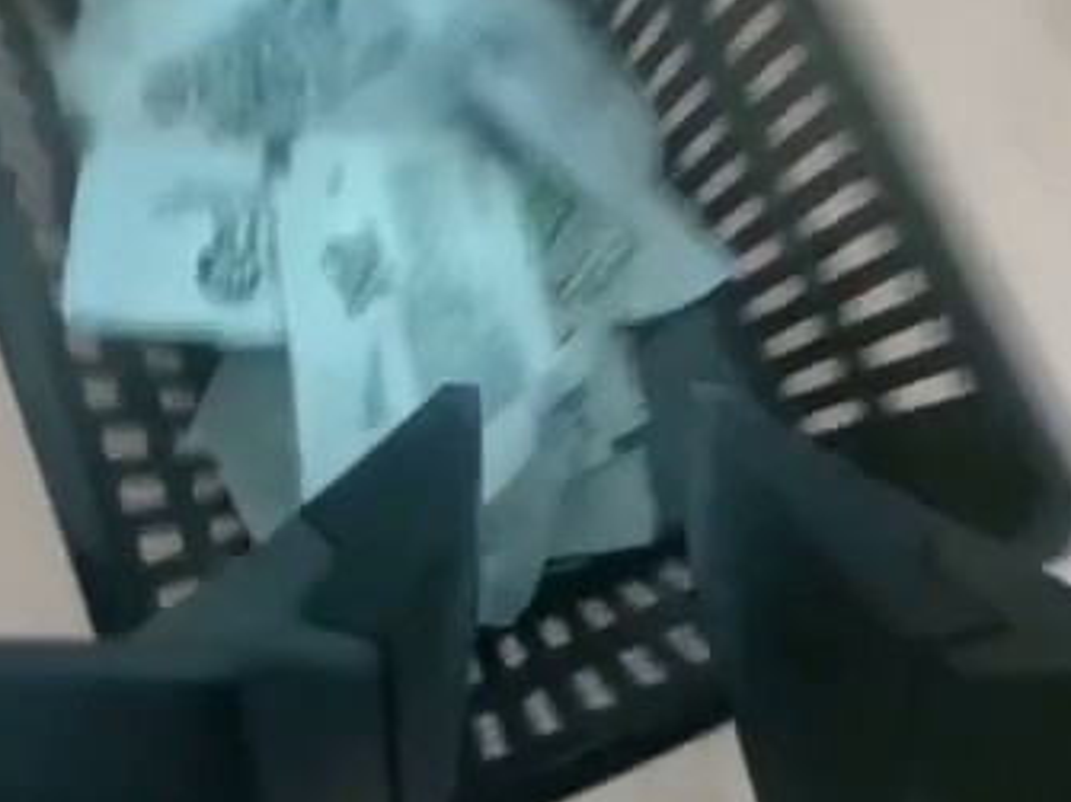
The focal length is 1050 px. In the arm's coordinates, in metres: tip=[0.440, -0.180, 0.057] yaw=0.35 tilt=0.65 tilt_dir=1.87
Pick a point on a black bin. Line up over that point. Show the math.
Black bin: pixel (832, 289)
Where the gripper would land: (535, 500)
Offset right in the picture ~ 0.043 m
Offset up in the picture ~ 0.029 m
Picture right, in the arm's axes = (cos(yaw), sin(yaw)) = (cos(0.35), sin(0.35)) = (0.939, 0.343)
Picture up, in the arm's axes = (-sin(yaw), cos(yaw)) = (-0.343, 0.939)
Move = offset right * picture right + offset up * picture up = 0.043 * (0.939, 0.343) + 0.029 * (-0.343, 0.939) = (0.030, 0.042) m
Goal = tip + move = (0.440, -0.180) + (0.030, 0.042) = (0.470, -0.138) m
Distance to move = sqrt(0.030**2 + 0.042**2) = 0.052 m
Lined up before the move (within 0.02 m)? 0.052 >= 0.02, so no
